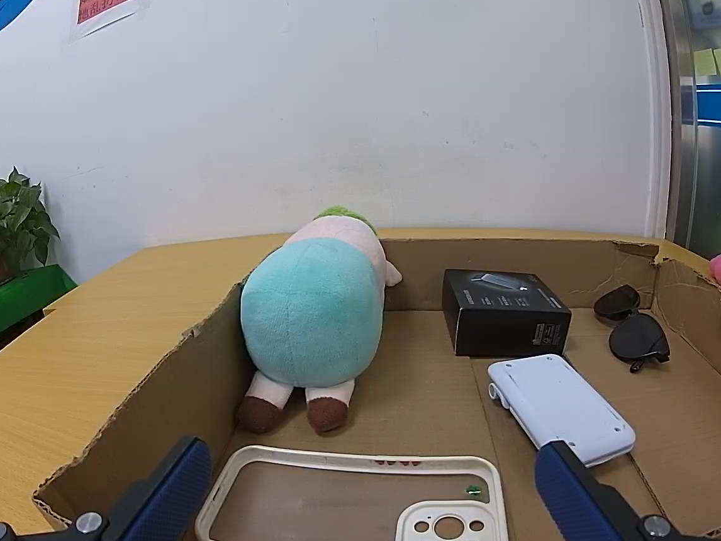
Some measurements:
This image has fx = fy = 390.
Q1. Let's figure out how wide the teal plush is. Report lengths in centimeters.
A1. 9.2 cm

Q2. Distance, the cardboard box seen at (419, 401) to the teal plush seen at (311, 307), in centimeters?
A2. 10.1 cm

